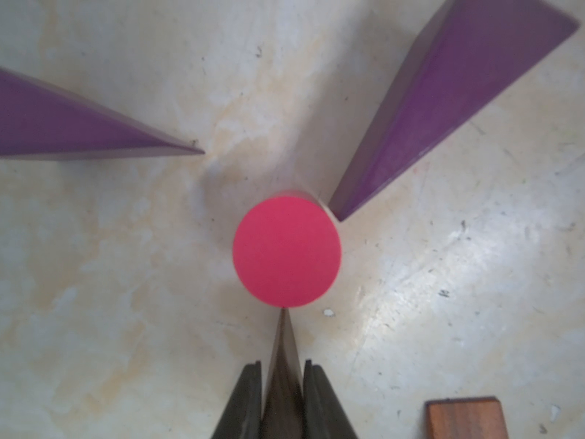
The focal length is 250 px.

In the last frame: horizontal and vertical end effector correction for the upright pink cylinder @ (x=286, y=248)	0.3 cm to the right and 5.5 cm up
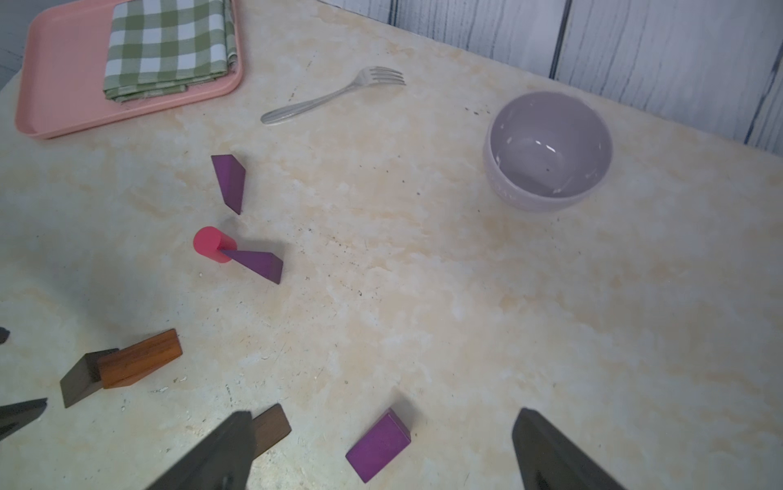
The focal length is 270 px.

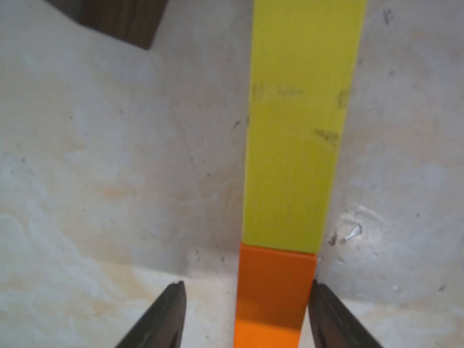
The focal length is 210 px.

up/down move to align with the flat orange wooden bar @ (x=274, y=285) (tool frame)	1.6 cm up
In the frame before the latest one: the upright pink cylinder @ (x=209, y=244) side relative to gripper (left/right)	left
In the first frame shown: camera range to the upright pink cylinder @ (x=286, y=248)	6.4 cm
